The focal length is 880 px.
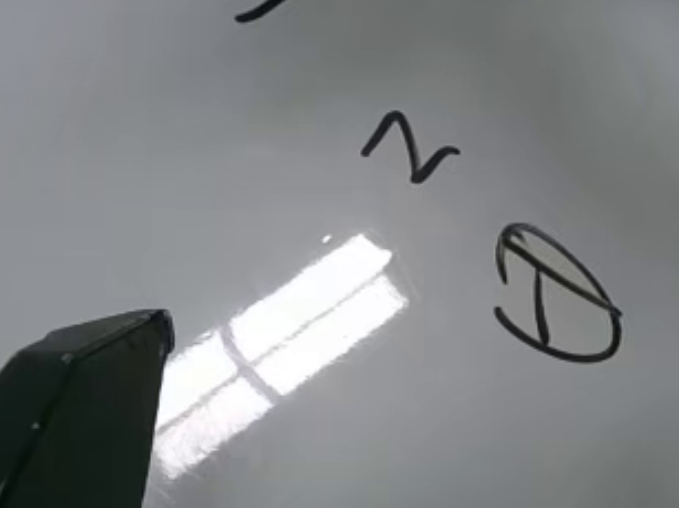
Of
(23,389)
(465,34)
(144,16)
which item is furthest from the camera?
(465,34)

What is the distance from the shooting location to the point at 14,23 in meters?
0.182

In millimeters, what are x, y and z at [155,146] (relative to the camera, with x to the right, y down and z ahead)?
(-37, -21, 179)

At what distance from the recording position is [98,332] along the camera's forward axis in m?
0.093

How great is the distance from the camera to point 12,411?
0.073 meters

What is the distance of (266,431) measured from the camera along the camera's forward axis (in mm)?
157

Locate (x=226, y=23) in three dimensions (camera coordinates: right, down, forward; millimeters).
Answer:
(-25, -52, 199)

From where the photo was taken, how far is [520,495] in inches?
6.53

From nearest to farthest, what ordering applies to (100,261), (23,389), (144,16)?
(23,389) < (100,261) < (144,16)

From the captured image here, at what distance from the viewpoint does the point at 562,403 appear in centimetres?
17.9

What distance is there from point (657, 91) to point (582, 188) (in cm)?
4.8

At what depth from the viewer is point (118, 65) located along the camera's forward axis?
18.5 centimetres

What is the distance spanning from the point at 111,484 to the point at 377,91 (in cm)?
13.5

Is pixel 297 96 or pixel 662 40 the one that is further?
pixel 662 40

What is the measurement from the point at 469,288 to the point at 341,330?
0.032 metres

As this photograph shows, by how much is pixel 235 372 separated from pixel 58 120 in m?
0.061

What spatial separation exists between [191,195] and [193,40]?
40 mm

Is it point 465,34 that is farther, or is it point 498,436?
point 465,34

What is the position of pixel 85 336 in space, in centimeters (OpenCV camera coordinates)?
(-2.6, 0.9, 9.2)

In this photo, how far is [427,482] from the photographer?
6.37 inches

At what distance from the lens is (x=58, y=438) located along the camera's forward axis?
2.89 inches

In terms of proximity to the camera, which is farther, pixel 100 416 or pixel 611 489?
pixel 611 489

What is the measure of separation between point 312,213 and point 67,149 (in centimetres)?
5.0
